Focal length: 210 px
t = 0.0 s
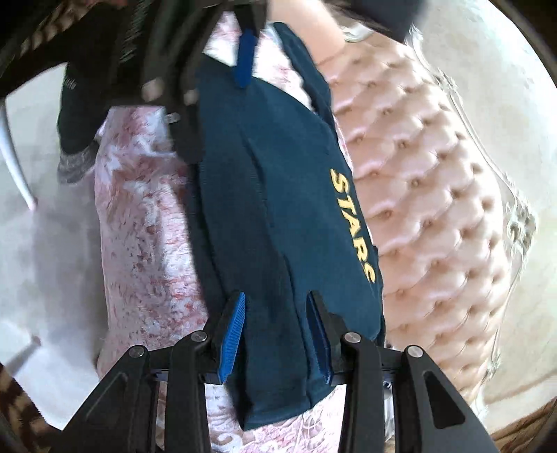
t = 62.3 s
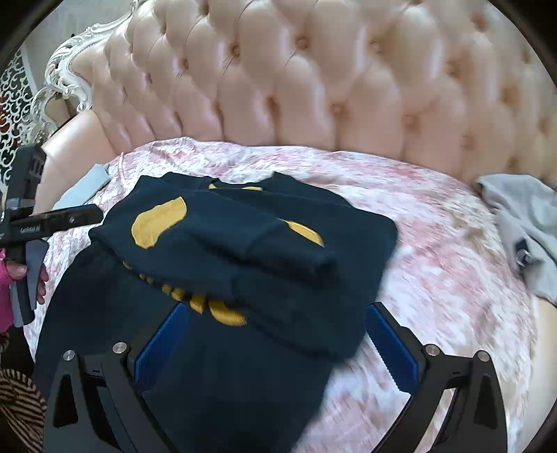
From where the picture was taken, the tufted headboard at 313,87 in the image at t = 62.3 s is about 11.4 inches away.
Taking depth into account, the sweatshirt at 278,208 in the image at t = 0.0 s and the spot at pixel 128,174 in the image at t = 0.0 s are 4.8 inches apart.
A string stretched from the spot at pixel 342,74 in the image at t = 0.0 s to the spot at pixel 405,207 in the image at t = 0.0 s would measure 21.6 inches.
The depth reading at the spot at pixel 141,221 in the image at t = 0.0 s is 4.7 inches.
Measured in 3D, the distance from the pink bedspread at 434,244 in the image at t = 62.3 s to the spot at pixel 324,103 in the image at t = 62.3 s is 11.1 inches.
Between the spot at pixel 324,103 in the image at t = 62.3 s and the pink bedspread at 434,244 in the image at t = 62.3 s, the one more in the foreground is the pink bedspread at 434,244 in the image at t = 62.3 s.
